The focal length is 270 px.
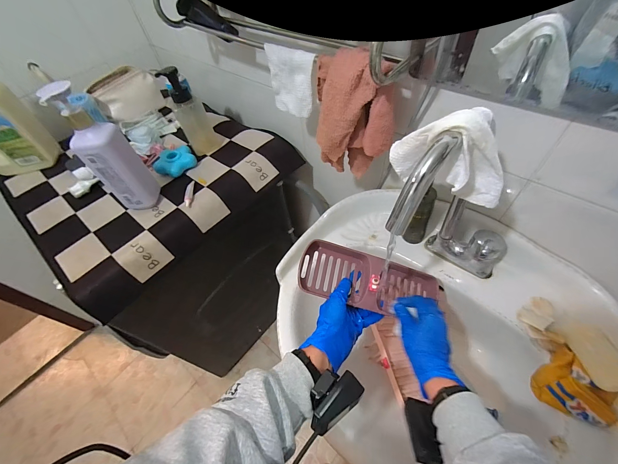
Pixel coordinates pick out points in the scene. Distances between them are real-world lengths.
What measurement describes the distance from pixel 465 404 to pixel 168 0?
85.8 centimetres

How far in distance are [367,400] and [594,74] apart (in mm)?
863

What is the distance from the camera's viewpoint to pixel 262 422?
0.897 ft

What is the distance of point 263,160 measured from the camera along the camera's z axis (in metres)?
0.695

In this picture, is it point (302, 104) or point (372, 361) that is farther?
point (372, 361)

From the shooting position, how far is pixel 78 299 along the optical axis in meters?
0.516

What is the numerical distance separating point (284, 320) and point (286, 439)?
25.8 centimetres

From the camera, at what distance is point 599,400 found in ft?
1.213

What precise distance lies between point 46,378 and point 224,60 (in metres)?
1.556

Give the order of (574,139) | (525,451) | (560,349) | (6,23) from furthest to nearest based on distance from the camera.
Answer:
(6,23), (560,349), (574,139), (525,451)

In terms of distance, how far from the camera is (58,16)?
0.777 m

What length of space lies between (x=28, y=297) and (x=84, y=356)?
15.96 inches

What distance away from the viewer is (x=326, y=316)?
0.402 metres

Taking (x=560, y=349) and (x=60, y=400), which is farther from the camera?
(x=60, y=400)

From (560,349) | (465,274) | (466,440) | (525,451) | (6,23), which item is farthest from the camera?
(6,23)

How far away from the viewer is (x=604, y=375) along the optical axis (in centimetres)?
38.0

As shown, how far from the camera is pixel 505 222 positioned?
49.7 cm

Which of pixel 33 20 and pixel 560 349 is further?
pixel 33 20

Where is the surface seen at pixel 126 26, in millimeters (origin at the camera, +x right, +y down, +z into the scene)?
(-594, -666, 880)

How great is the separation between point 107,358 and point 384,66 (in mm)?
1536

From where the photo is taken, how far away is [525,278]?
19.31 inches

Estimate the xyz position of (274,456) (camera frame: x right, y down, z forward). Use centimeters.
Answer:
(-3.4, 22.3, 26.9)

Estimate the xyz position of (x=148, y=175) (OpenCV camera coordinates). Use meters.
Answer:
(-0.359, -0.126, 0.606)
